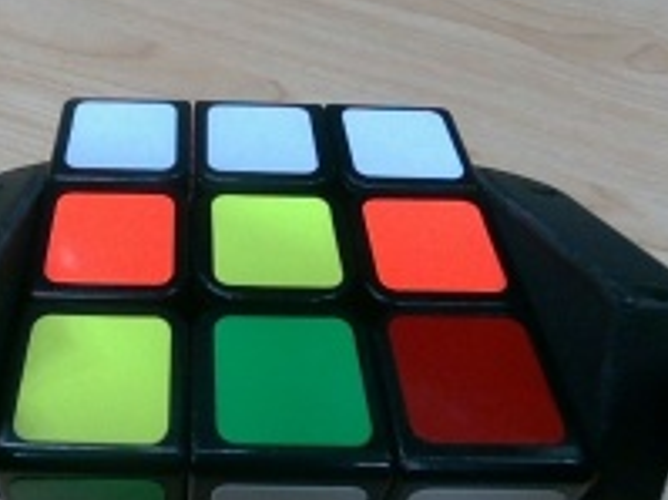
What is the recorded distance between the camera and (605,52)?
224 mm

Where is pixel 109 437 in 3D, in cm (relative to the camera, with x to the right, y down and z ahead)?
(-2.0, 1.7, 6.4)

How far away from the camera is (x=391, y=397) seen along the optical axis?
72mm

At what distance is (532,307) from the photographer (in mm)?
84

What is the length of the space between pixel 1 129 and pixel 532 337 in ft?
0.497

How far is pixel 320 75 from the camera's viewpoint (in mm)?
205

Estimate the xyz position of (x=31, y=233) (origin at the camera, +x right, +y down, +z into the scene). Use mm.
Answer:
(-34, -2, 79)

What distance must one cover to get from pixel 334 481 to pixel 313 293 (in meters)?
0.019

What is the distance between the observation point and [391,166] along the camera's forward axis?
0.297ft

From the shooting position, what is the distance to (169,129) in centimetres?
9.2

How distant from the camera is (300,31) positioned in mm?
215

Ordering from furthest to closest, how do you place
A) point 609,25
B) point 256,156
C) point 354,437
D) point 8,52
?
point 609,25, point 8,52, point 256,156, point 354,437

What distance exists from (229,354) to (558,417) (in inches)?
1.23

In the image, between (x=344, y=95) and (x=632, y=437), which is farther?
(x=344, y=95)

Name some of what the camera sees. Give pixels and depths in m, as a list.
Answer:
- scrambled puzzle cube (276, 290): 0.077 m

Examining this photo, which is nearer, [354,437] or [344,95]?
[354,437]

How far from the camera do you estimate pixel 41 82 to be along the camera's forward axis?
192 millimetres
